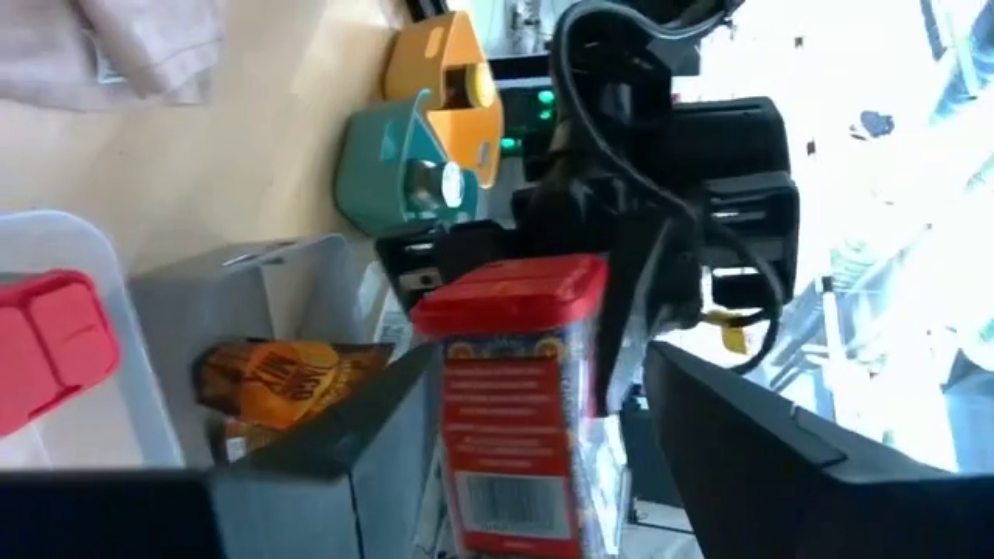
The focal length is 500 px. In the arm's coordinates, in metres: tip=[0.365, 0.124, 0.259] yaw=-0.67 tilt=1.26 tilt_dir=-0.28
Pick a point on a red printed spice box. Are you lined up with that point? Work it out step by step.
Red printed spice box: pixel (505, 406)
Where the gripper would land if lowered straight down: (7, 332)
Gap right in the image ≈ 0.011 m
Gap up in the image ≈ -0.013 m
Image right, in the arm's axes = (cos(yaw), sin(yaw)) = (cos(-0.67), sin(-0.67)) = (0.784, -0.621)
Image up, in the arm's axes = (-sin(yaw), cos(yaw)) = (0.621, 0.784)
Move = gap right × image right + gap up × image up = 0.011 × (0.784, -0.621) + (-0.013) × (0.621, 0.784) = (0.001, -0.017) m
New position = tip + move = (0.365, 0.124) + (0.001, -0.017) = (0.366, 0.107) m
Distance to move = √(0.001² + (-0.017)²) = 0.017 m
Lined up (within 0.02 m)? 0.017 < 0.02, so yes
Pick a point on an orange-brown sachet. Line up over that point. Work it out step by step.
Orange-brown sachet: pixel (280, 381)
Where the gripper would land if lowered straight down: (7, 332)
Gap right in the image ≈ 0.163 m
Gap up in the image ≈ -0.049 m
Image right, in the arm's axes = (cos(yaw), sin(yaw)) = (cos(-0.67), sin(-0.67)) = (0.784, -0.621)
Image up, in the arm's axes = (-sin(yaw), cos(yaw)) = (0.621, 0.784)
Move = gap right × image right + gap up × image up = 0.163 × (0.784, -0.621) + (-0.049) × (0.621, 0.784) = (0.097, -0.140) m
New position = tip + move = (0.365, 0.124) + (0.097, -0.140) = (0.462, -0.016) m
Distance to move = √(0.097² + (-0.140)²) = 0.170 m
Lined up before moving (within 0.02 m)? 0.170 ≥ 0.02, so no
